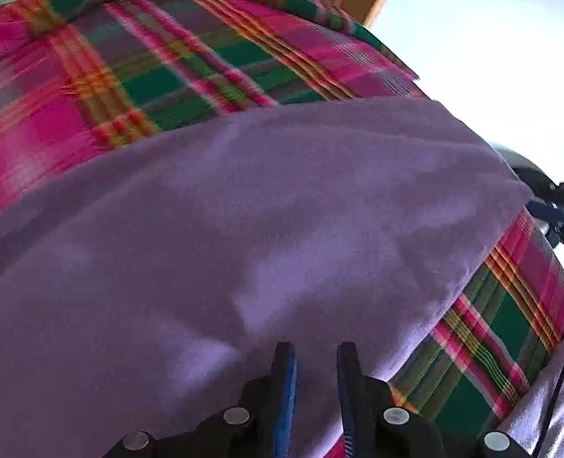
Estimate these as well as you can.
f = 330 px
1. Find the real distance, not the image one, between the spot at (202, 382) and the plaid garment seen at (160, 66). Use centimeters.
20.1
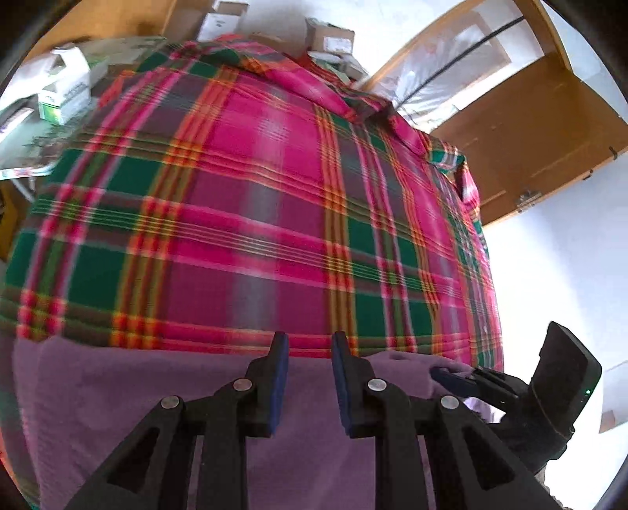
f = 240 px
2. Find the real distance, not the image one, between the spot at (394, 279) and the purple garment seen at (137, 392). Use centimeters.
23.4
